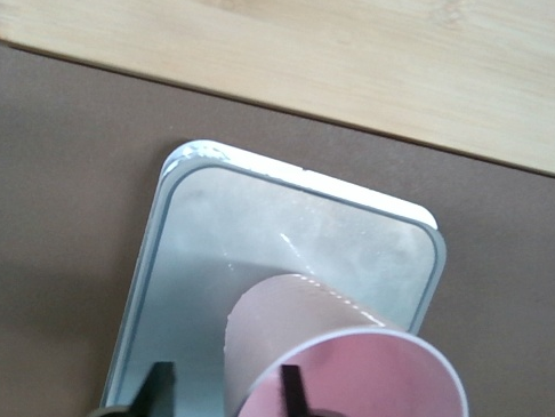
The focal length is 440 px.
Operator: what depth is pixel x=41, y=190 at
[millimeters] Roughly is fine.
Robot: around 210 millimeters
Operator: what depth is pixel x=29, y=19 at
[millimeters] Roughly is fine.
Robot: around 185 millimeters
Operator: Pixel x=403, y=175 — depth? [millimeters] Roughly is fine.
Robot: around 249 millimeters
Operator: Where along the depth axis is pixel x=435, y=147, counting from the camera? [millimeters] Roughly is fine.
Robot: around 244 millimeters
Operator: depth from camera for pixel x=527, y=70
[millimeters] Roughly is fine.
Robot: around 241 millimeters
